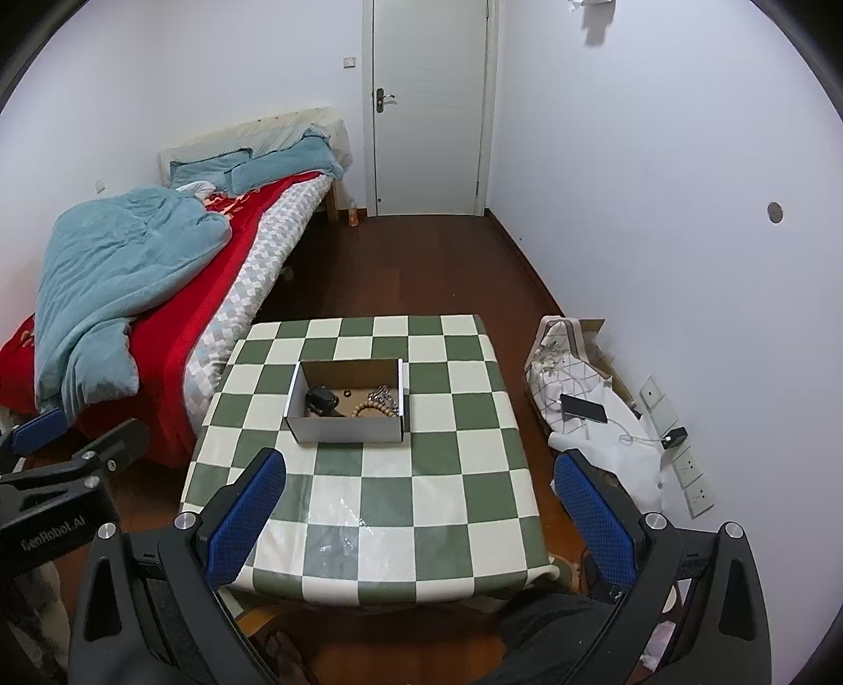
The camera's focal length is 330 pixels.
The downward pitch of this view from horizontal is 42°.
